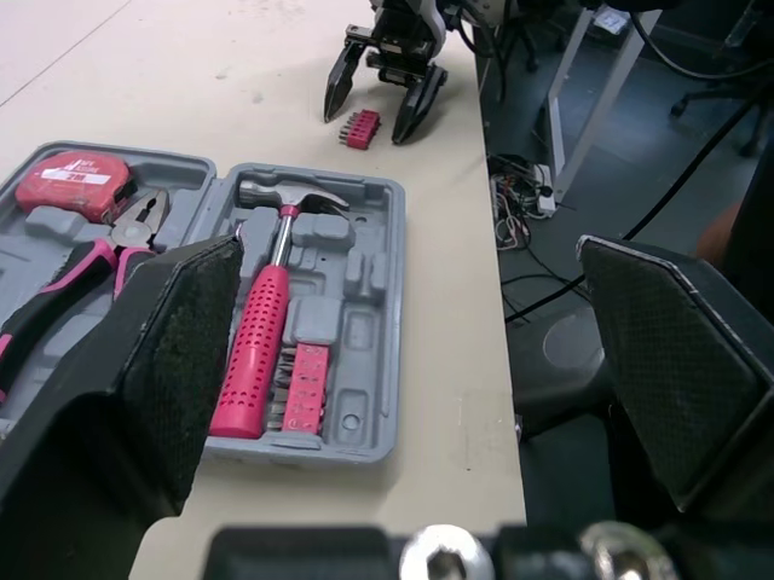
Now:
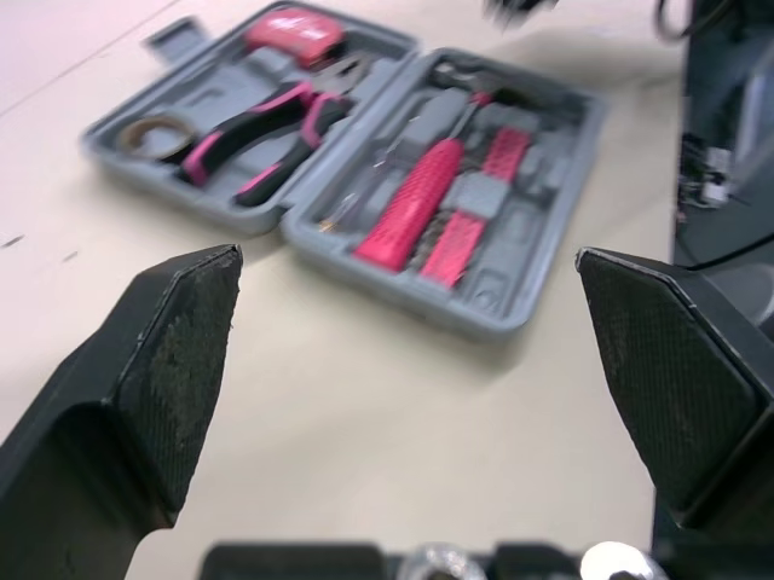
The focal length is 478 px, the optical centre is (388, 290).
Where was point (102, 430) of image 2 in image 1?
on the gripper
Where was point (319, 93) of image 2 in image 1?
[123, 248]
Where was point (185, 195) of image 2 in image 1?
out of view
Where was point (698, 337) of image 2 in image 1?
on the gripper
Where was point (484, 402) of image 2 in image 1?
hidden
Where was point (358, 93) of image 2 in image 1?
[165, 233]
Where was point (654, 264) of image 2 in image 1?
on the gripper
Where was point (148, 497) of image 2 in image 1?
on the gripper
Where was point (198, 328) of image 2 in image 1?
on the gripper
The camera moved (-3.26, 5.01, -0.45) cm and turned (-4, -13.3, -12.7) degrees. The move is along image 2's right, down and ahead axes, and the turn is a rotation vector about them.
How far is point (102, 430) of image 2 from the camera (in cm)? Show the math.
In image 1: it moves with the camera, so can't triangulate
Estimated depth: about 5.6 cm
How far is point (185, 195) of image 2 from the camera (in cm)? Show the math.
In image 1: out of view, so can't triangulate
Estimated depth: about 23.7 cm
